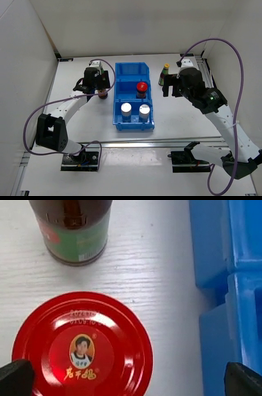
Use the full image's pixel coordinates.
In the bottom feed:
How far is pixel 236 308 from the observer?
0.654 ft

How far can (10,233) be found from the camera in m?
0.30

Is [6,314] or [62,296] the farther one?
[6,314]

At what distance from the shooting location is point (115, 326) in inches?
6.48

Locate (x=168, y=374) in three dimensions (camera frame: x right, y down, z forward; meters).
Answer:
(0.033, 0.066, 0.298)

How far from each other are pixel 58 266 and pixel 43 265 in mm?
13

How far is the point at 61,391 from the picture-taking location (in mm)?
156

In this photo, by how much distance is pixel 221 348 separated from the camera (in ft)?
0.81

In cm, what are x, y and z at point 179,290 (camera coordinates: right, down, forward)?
(4.3, -0.6, 31.2)

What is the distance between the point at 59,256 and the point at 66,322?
132 mm

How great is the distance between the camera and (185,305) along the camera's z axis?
1.019 feet

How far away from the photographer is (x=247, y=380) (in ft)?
0.38

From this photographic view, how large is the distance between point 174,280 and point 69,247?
103 millimetres

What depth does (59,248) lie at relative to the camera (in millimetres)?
261

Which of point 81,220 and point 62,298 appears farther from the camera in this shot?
point 81,220

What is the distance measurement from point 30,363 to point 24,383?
0.040 ft

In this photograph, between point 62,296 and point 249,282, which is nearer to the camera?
point 62,296
